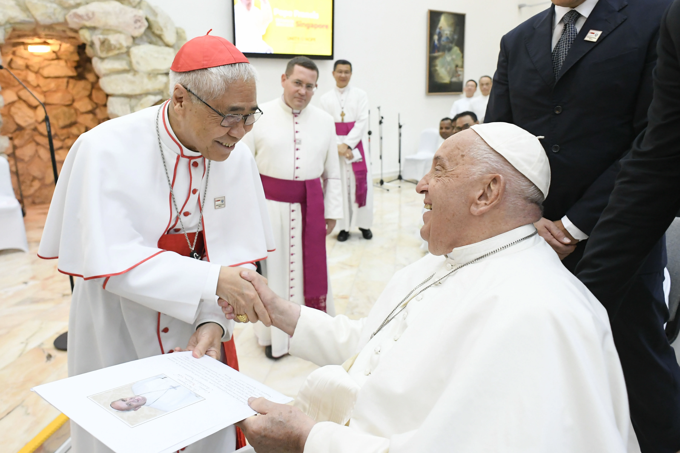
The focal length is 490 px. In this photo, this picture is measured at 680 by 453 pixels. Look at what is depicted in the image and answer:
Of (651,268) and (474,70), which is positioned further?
(474,70)

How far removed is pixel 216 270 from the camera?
168 centimetres

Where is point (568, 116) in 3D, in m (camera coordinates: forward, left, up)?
(1.92, -0.90, 0.43)

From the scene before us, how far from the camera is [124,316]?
67.7 inches

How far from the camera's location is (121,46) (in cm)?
678

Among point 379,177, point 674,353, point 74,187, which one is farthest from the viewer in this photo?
point 379,177

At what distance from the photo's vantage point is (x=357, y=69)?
10.0 metres

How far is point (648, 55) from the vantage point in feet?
5.83

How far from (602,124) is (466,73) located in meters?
11.0

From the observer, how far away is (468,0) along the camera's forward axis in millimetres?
11664

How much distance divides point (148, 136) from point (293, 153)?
6.31ft

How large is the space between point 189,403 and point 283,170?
2.46m

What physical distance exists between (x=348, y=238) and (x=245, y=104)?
205 inches

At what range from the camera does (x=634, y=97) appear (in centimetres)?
183

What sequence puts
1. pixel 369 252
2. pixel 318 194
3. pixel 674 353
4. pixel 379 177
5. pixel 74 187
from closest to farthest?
pixel 74 187, pixel 674 353, pixel 318 194, pixel 369 252, pixel 379 177

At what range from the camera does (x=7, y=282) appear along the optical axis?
16.6ft

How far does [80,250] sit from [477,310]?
1273mm

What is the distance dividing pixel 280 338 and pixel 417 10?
30.6 ft

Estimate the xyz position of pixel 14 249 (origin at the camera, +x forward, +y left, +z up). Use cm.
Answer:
(608, 407, -28)

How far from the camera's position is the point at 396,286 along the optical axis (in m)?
1.82

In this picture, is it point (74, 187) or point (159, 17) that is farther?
point (159, 17)

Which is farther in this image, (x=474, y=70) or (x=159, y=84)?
(x=474, y=70)

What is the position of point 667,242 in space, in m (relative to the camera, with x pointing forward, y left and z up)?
(2.28, -1.53, -0.07)
